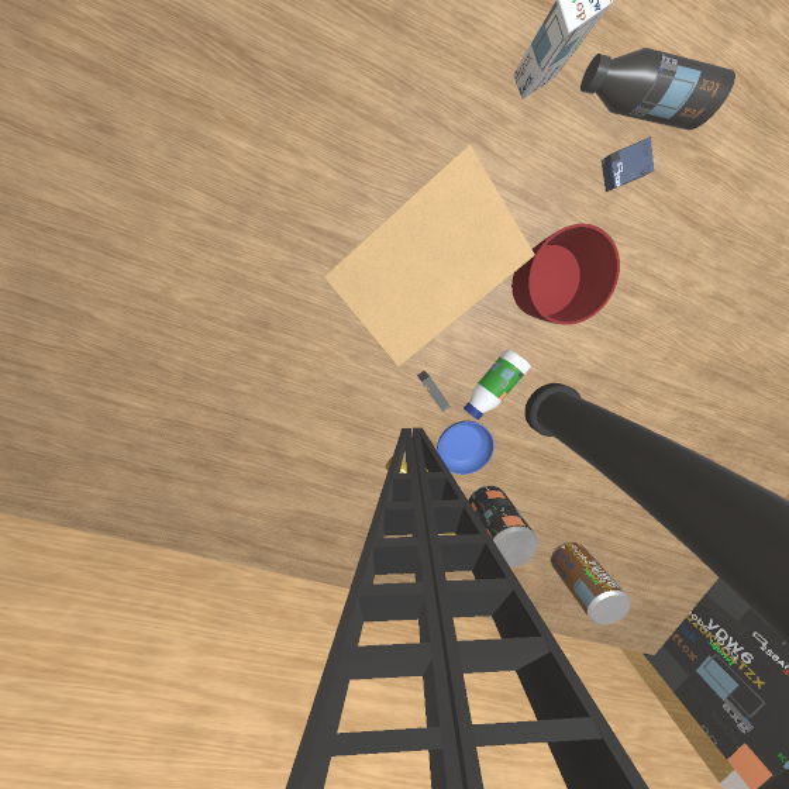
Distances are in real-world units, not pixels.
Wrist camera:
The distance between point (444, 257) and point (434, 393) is 17.8 centimetres.
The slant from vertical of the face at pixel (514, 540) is 90 degrees.
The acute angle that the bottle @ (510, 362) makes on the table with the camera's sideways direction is 53 degrees.
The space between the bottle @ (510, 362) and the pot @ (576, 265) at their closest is 5.6 centimetres.
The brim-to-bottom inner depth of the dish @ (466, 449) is 2.2 centimetres.
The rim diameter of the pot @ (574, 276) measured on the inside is 11.2 centimetres.
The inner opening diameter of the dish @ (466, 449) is 9.2 centimetres.
